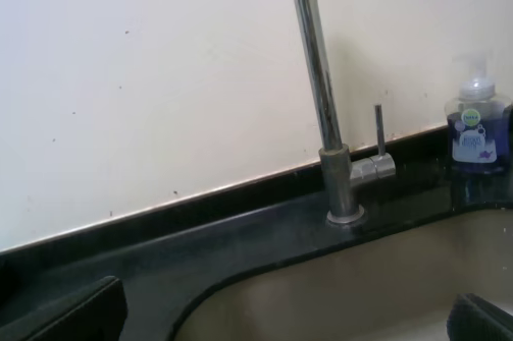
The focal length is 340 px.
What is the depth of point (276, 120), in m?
0.500
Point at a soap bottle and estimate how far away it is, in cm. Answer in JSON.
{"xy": [477, 111], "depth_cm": 46.9}
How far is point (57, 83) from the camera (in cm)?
43.3
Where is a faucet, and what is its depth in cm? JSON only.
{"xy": [346, 174], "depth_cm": 42.1}
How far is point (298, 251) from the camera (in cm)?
40.8
